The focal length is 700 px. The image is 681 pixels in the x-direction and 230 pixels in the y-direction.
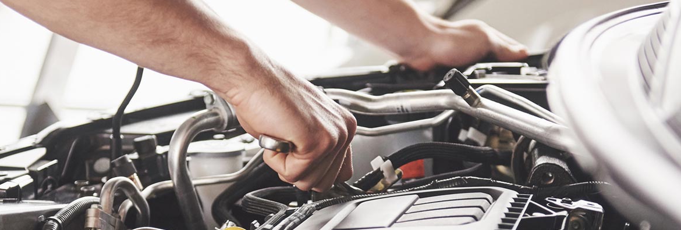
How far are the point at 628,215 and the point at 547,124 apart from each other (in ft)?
0.87

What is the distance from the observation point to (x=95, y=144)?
42.2 inches

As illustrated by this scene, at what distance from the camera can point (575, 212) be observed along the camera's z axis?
655 mm

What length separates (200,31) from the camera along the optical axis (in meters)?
0.72

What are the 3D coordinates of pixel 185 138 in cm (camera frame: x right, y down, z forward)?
(-18, 3, 82)

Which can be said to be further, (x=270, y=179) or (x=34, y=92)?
(x=34, y=92)

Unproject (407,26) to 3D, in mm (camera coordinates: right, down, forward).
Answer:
(136, -182, 1448)

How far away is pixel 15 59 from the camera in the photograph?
327 inches

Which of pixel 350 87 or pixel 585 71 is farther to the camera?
pixel 350 87

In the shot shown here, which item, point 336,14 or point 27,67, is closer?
point 336,14

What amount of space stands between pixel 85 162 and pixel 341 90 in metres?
0.42

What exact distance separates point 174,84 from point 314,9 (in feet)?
18.4

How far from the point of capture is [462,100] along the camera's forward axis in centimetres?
88

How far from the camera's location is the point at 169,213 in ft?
3.12

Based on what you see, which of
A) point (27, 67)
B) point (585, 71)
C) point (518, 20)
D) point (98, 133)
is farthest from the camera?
point (27, 67)

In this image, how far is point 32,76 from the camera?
26.9 feet

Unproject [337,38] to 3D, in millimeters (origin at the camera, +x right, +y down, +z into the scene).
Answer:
(-15, -301, 2757)

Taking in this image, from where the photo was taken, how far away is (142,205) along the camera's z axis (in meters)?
0.77

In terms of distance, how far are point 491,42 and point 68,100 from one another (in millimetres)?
4927

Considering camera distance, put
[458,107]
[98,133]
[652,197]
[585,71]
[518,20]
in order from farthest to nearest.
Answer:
[518,20] → [98,133] → [458,107] → [585,71] → [652,197]

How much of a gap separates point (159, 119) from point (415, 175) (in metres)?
0.52

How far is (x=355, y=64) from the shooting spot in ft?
8.22

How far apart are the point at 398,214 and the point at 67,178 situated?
60 cm
